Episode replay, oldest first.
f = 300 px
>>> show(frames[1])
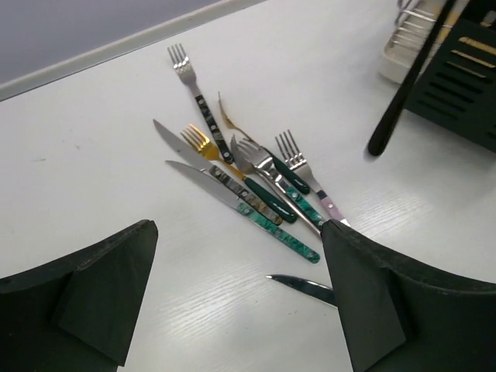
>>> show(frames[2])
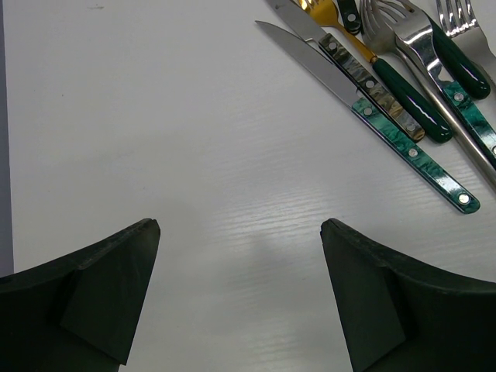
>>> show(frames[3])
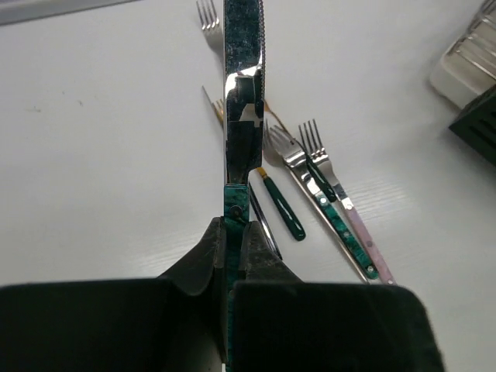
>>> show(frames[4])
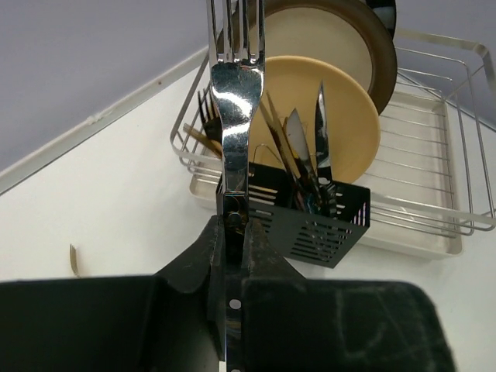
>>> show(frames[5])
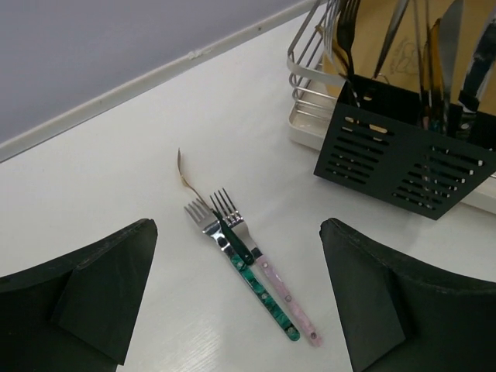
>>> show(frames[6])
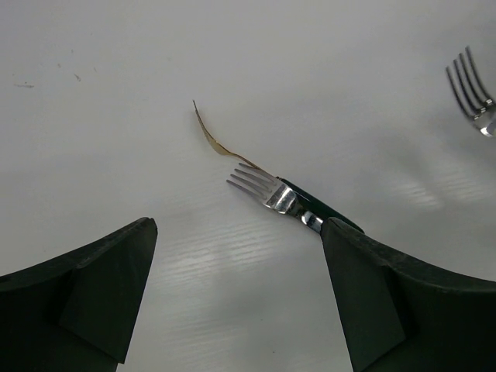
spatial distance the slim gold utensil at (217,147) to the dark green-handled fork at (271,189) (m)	0.063
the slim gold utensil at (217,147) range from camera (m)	0.280
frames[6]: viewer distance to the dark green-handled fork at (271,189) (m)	0.267
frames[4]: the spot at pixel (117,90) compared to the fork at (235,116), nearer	fork at (235,116)
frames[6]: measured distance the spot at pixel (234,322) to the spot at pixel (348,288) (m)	0.155
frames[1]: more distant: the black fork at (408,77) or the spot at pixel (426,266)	black fork at (408,77)
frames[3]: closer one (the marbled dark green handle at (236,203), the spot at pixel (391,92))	marbled dark green handle at (236,203)
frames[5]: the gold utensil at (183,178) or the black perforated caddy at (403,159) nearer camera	black perforated caddy
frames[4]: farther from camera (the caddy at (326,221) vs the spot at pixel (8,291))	caddy at (326,221)
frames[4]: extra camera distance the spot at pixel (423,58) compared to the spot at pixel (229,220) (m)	0.483
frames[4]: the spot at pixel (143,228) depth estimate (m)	0.438
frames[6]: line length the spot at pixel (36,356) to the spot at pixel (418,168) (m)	0.282
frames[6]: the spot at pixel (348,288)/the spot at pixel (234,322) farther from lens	spot at pixel (234,322)
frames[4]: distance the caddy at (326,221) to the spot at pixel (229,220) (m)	0.184
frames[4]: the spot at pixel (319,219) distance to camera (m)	0.299
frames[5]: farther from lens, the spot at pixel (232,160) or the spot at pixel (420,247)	spot at pixel (232,160)
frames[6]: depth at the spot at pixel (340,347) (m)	0.235
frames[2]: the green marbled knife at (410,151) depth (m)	0.223
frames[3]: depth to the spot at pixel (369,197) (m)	0.358
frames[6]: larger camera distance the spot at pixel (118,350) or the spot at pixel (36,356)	spot at pixel (118,350)
